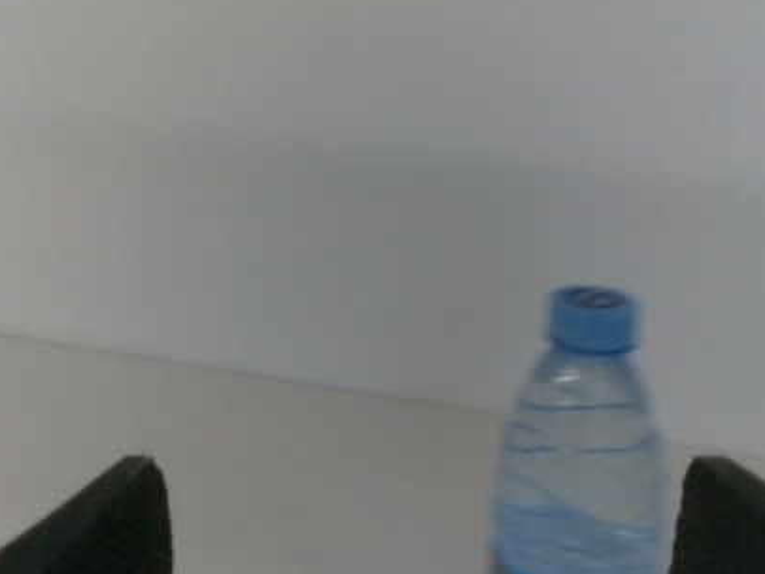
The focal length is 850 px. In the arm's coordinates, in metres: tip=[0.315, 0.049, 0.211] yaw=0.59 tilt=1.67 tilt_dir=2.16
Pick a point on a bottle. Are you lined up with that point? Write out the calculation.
Bottle: pixel (578, 503)
Where the gripper would land if lowered vertically: below the image
Offset right in the image: about 0.067 m
Offset up in the image: about 0.184 m
Image right, in the arm's axes = (cos(yaw), sin(yaw)) = (cos(0.59), sin(0.59)) = (0.831, 0.556)
Image up, in the arm's axes = (-sin(yaw), cos(yaw)) = (-0.556, 0.831)
Move = offset right * image right + offset up * image up = 0.067 * (0.831, 0.556) + 0.184 * (-0.556, 0.831) = (-0.047, 0.190) m
Goal = tip + move = (0.315, 0.049) + (-0.047, 0.190) = (0.268, 0.239) m
Length of the move = sqrt((-0.047)^2 + 0.190^2) = 0.196 m
Lined up (within 0.02 m)? 0.196 >= 0.02, so no
